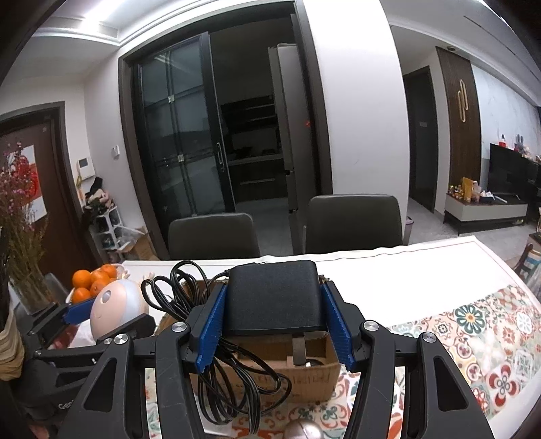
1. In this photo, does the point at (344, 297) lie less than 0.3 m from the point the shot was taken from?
nope
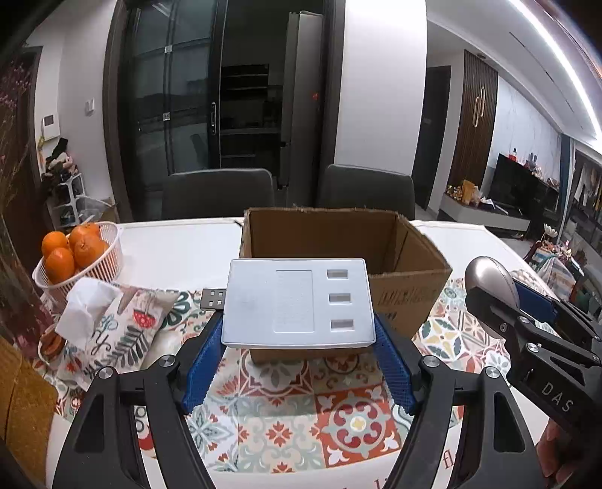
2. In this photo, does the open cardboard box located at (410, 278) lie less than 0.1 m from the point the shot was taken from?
nope
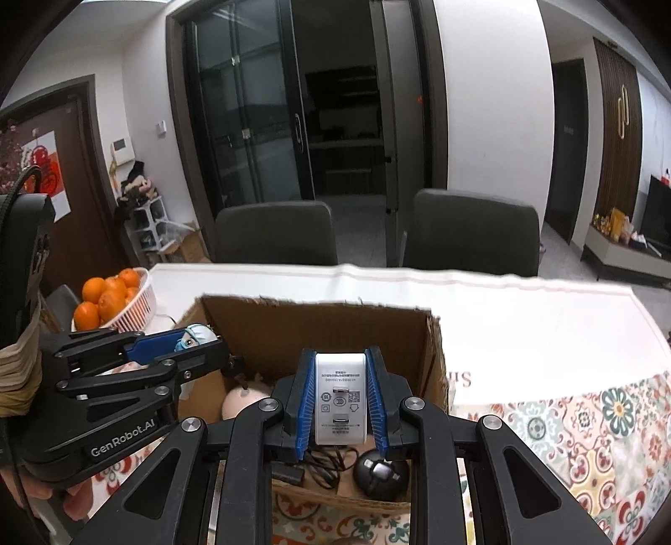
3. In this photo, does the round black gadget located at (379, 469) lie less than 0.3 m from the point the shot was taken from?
yep
